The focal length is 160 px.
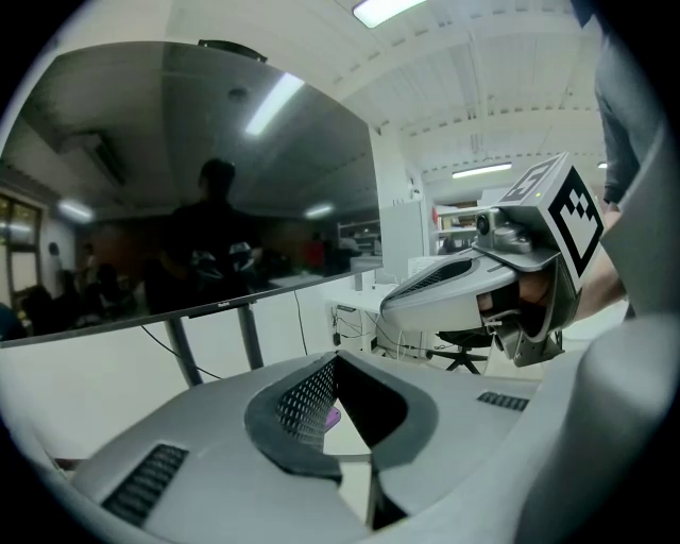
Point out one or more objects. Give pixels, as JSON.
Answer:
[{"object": "cloth", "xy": [332, 418]}]

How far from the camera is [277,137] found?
13.36 inches

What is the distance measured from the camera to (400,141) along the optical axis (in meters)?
1.917

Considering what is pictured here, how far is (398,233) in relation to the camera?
1.380 m

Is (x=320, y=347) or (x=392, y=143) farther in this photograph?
(x=392, y=143)

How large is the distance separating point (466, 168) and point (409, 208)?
108.12 inches

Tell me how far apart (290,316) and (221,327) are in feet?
1.318

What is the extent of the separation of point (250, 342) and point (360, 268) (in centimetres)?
45.6

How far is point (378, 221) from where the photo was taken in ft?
2.253

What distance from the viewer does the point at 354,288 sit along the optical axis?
1.380 m

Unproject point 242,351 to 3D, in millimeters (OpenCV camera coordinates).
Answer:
(-530, 454, 751)

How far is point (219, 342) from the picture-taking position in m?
0.664

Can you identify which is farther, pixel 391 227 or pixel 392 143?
pixel 392 143

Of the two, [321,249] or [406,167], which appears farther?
[406,167]

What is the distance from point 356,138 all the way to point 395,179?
5.022 feet

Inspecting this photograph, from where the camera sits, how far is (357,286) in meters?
1.308

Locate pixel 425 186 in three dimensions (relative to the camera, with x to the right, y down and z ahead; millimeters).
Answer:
(2053, -1965, 3302)

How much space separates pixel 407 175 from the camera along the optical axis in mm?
1971
